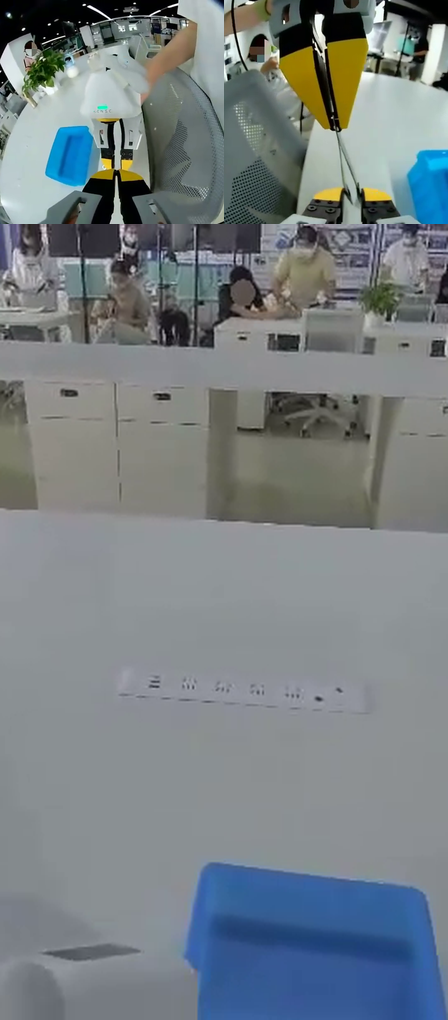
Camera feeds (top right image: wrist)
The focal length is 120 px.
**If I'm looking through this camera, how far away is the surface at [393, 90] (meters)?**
0.449

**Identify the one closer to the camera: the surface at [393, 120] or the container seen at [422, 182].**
container seen at [422, 182]

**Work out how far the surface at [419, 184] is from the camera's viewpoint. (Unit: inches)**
4.5

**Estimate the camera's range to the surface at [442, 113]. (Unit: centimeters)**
33.8

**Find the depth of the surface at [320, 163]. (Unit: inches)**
7.0

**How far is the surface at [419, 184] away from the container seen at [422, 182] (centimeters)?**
0.8

